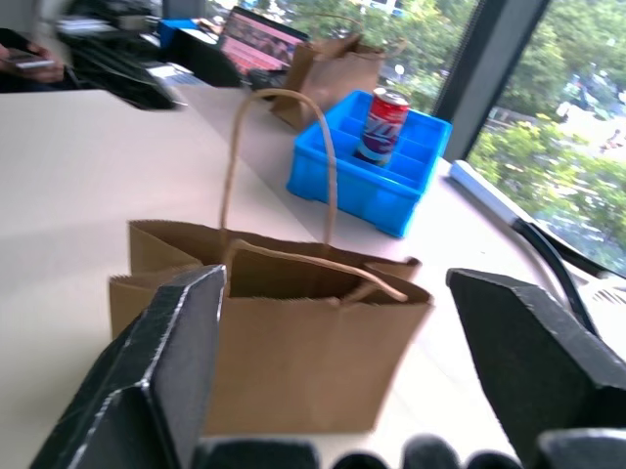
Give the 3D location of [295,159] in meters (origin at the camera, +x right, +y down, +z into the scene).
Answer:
(-0.016, -0.098, 0.509)

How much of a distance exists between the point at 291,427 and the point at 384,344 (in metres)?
0.100

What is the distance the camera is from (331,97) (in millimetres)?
689

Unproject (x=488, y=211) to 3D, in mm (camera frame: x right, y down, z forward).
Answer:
(282, -37, 605)

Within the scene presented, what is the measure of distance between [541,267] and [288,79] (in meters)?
0.488

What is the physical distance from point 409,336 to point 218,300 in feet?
0.570

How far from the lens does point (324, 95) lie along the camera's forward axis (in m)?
0.676

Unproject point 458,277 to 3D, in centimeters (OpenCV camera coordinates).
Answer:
(3.9, 1.1, 10.0)

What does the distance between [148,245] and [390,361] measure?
6.63 inches

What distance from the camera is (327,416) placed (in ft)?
0.909

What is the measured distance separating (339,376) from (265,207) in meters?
0.286

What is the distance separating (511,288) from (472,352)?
0.022 metres

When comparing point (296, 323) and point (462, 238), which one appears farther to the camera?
point (462, 238)

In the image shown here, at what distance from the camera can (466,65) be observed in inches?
33.20

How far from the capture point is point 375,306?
21.7 cm

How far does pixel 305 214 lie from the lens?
0.504m

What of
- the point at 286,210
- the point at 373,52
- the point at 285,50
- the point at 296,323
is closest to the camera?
the point at 296,323

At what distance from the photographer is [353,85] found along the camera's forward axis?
704mm

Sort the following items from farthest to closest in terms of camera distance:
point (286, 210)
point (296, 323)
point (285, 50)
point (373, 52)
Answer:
1. point (285, 50)
2. point (373, 52)
3. point (286, 210)
4. point (296, 323)

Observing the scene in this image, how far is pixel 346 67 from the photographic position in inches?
26.27

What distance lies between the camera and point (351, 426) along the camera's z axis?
28.9cm

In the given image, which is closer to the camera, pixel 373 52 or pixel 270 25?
pixel 373 52

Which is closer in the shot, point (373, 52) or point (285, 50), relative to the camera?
point (373, 52)
